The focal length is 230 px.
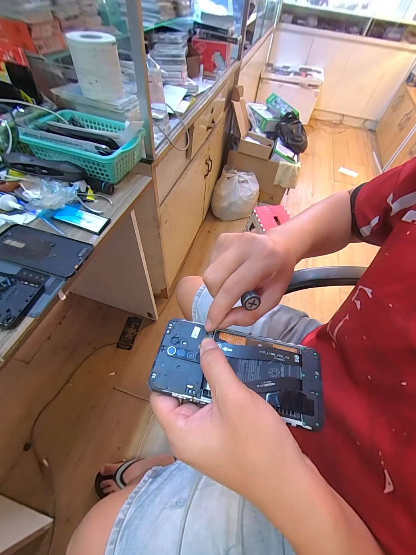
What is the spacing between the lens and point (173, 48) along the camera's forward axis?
0.858 metres

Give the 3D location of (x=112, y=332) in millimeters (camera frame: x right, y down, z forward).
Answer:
(-446, 254, 1067)

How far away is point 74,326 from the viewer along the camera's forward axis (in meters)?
1.074

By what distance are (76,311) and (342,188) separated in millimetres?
2185

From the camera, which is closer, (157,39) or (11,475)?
(11,475)

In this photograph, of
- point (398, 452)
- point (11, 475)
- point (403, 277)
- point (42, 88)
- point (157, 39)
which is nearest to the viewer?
point (398, 452)

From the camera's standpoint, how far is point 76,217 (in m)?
0.428

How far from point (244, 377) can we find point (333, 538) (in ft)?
0.366

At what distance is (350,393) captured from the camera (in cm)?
24.3

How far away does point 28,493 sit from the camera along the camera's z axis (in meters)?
0.732

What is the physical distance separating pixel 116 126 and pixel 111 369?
2.920 ft

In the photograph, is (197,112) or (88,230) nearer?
(88,230)

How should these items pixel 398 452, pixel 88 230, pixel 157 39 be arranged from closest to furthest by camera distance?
pixel 398 452 < pixel 88 230 < pixel 157 39

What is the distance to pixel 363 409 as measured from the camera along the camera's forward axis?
0.720 ft

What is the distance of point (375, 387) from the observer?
214 millimetres

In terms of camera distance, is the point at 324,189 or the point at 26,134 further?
the point at 324,189

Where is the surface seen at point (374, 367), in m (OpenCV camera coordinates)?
(0.160, 0.086, 0.219)

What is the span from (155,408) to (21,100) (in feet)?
2.359

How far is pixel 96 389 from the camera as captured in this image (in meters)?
0.921

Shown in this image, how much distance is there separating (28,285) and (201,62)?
121.8 cm

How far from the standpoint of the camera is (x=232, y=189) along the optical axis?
142.9cm

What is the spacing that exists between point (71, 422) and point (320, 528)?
3.248 ft

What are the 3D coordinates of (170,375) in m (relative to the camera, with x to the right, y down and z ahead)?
(-0.035, 0.091, 0.212)
